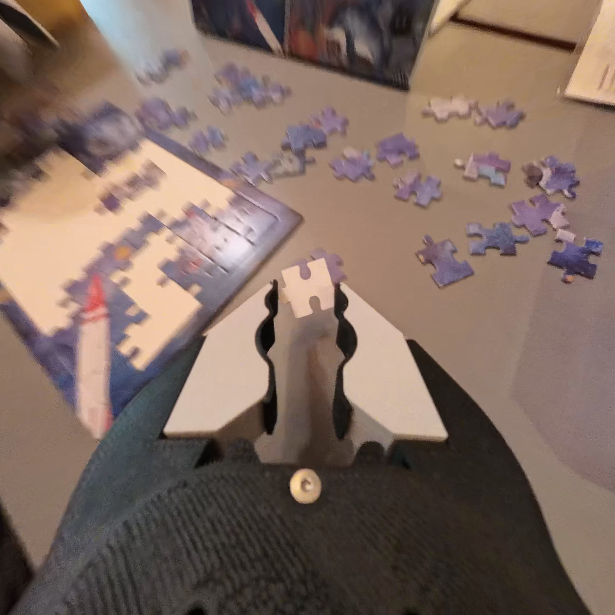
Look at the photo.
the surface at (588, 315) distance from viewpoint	16.2 centimeters.
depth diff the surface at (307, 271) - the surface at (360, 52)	-10.3 centimeters.
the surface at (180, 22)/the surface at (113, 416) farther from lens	The surface at (180, 22).
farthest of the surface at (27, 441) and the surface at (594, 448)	The surface at (27, 441).
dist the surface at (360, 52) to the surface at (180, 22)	28.2 centimeters.
